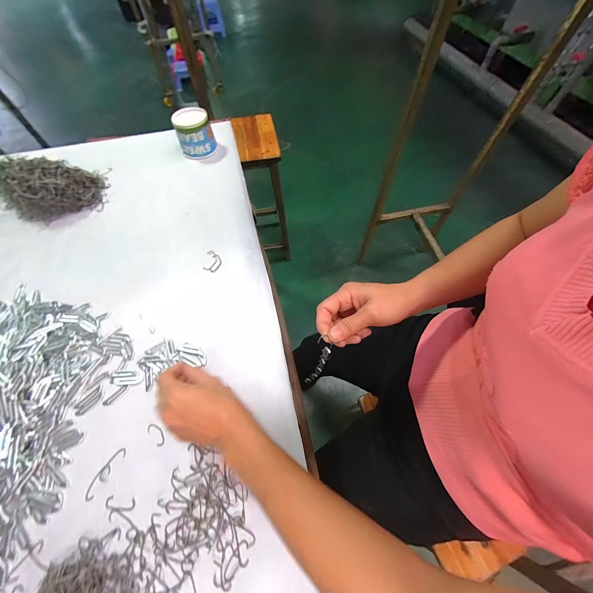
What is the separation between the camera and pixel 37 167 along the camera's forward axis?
0.481 meters

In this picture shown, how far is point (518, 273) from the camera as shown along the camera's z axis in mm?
213

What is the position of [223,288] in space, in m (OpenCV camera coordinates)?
(-0.128, -0.014, 0.441)

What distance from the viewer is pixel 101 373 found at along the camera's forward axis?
37.1 cm

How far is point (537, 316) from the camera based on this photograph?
0.608 ft

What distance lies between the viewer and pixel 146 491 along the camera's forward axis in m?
0.304

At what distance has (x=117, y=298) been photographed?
435 mm

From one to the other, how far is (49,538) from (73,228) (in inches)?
19.90

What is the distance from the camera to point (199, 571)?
0.270m

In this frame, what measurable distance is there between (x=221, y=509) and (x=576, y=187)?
485mm

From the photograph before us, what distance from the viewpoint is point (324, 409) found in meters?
0.986

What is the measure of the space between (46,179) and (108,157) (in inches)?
6.55

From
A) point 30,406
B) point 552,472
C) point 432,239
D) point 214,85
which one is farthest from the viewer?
point 214,85

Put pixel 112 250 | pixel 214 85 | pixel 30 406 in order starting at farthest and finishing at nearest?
pixel 214 85 → pixel 112 250 → pixel 30 406

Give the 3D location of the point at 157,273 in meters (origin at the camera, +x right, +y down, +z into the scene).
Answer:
(-0.254, -0.042, 0.458)

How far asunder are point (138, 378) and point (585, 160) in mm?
563

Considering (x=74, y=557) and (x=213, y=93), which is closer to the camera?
(x=74, y=557)

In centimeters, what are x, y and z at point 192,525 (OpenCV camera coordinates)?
(-11.9, 26.3, 28.8)

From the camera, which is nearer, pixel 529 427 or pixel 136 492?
pixel 529 427

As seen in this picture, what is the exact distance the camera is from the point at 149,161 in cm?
59.2

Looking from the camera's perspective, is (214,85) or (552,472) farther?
(214,85)

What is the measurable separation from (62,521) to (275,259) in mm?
1200

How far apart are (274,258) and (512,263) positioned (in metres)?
1.215
